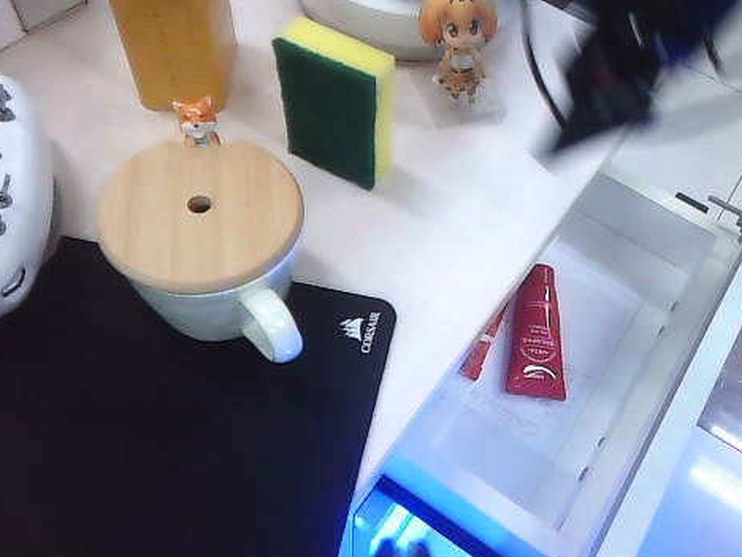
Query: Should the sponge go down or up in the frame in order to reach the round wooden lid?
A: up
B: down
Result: B
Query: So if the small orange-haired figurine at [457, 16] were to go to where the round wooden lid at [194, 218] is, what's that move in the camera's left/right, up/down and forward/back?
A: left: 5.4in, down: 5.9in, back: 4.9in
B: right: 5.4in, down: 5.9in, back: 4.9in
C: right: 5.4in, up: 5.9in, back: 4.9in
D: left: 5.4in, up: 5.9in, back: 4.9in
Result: A
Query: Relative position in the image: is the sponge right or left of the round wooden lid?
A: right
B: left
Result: A
